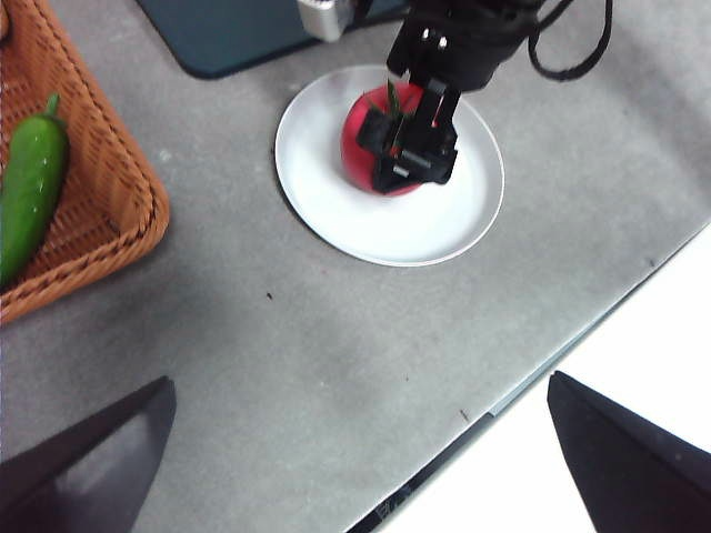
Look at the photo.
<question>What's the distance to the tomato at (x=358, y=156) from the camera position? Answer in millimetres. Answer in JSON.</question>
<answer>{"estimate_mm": 366}</answer>
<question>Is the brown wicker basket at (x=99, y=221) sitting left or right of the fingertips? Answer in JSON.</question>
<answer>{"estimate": "left"}</answer>
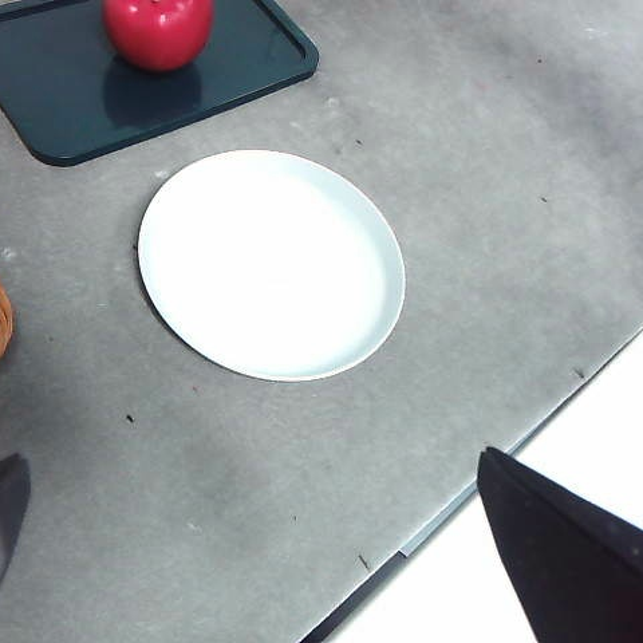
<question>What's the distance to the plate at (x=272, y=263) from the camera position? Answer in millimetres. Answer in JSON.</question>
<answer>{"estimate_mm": 430}</answer>
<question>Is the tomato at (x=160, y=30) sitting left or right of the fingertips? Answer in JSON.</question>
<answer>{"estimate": "left"}</answer>
